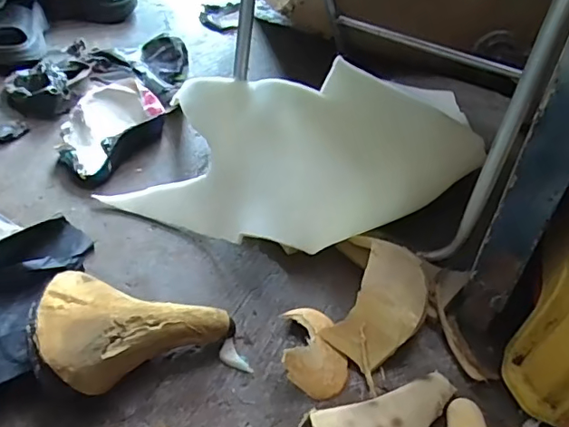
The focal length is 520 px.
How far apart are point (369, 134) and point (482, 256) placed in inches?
9.24

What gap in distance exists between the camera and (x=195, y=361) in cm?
67.5

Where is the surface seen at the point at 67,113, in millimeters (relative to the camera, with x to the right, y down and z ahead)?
(-420, -193, 1000)

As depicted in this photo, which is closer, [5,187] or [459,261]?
[459,261]

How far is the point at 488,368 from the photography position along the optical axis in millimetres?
670

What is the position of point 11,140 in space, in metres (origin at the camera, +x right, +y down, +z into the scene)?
(-0.508, -0.136, 0.962)

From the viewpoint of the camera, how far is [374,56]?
43.36 inches

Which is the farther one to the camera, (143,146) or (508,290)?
(143,146)

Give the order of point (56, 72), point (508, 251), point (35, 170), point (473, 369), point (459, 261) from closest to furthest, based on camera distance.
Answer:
point (508, 251) < point (473, 369) < point (459, 261) < point (35, 170) < point (56, 72)

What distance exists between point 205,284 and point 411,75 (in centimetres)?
67.1

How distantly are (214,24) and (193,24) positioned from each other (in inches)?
1.99

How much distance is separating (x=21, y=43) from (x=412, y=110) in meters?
0.849

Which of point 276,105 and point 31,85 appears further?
point 31,85

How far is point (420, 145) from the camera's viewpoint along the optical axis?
2.482 ft

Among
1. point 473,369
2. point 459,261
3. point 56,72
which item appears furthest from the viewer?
point 56,72

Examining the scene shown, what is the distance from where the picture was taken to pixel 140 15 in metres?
1.255

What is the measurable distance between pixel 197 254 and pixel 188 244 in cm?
2.6

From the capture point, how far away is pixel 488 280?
2.084 feet

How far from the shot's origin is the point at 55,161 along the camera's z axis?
0.925 metres

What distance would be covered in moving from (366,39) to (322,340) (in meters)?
0.695

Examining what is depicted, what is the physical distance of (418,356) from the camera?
68.5 cm

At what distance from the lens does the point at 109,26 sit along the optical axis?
1229 millimetres

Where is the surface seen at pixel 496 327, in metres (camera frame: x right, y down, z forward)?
(0.281, 0.151, 0.685)
